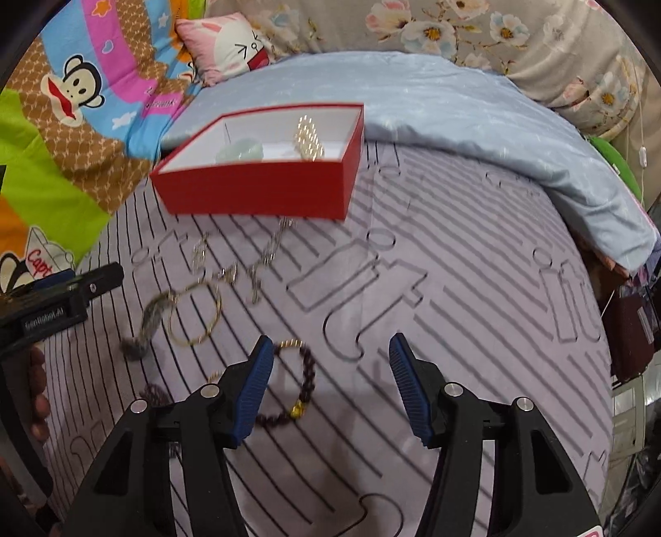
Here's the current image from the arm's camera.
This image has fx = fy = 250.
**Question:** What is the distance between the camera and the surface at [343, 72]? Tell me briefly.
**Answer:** Maybe 0.561 m.

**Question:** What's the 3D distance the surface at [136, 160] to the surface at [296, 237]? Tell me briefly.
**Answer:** approx 0.447 m

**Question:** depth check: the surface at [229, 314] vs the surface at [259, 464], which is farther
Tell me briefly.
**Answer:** The surface at [229, 314], I'd say.

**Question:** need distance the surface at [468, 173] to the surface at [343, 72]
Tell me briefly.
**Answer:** Around 0.551 m, point to point.

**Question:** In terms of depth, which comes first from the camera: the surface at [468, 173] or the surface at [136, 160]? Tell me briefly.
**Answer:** The surface at [468, 173], it seems.

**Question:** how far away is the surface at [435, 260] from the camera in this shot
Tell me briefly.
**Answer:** The depth is 0.208 m.

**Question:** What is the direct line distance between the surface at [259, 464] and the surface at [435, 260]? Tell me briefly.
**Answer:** Approximately 0.206 m.

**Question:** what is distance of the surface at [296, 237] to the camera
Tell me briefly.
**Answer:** I'd say 0.231 m.

